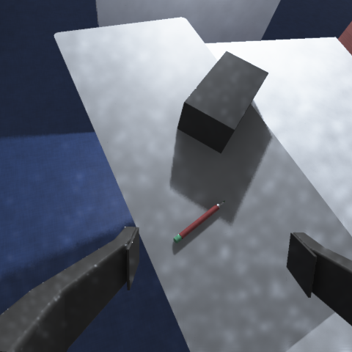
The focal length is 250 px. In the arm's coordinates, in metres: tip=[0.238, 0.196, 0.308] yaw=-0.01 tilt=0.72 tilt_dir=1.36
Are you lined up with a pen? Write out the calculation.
Pen: pixel (197, 222)
Going straight down, the gripper lands at: (163, 282)
Gap right in the image ≈ 0.045 m
Gap up in the image ≈ 0.085 m
Image right, in the arm's axes = (cos(yaw), sin(yaw)) = (cos(-0.01), sin(-0.01)) = (1.000, -0.010)
Image up, in the arm's axes = (-sin(yaw), cos(yaw)) = (0.010, 1.000)
Move = gap right · image right + gap up · image up = 0.045 · (1.000, -0.010) + 0.085 · (0.010, 1.000) = (0.046, 0.085) m
New position = tip + move = (0.238, 0.196) + (0.046, 0.085) = (0.284, 0.281) m
Length of the move = √(0.046² + 0.085²) = 0.097 m
Lined up (within 0.02 m)? 0.097 ≥ 0.02, so no
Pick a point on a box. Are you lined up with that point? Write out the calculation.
Box: pixel (221, 101)
Going straight down, the gripper lands at: (163, 282)
Gap right in the image ≈ 0.070 m
Gap up in the image ≈ 0.282 m
Image right, in the arm's axes = (cos(yaw), sin(yaw)) = (cos(-0.01), sin(-0.01)) = (1.000, -0.010)
Image up, in the arm's axes = (-sin(yaw), cos(yaw)) = (0.010, 1.000)
Move = gap right · image right + gap up · image up = 0.070 · (1.000, -0.010) + 0.282 · (0.010, 1.000) = (0.073, 0.281) m
New position = tip + move = (0.238, 0.196) + (0.073, 0.281) = (0.311, 0.477) m
Length of the move = √(0.073² + 0.281²) = 0.290 m
Lined up (within 0.02 m)? 0.290 ≥ 0.02, so no
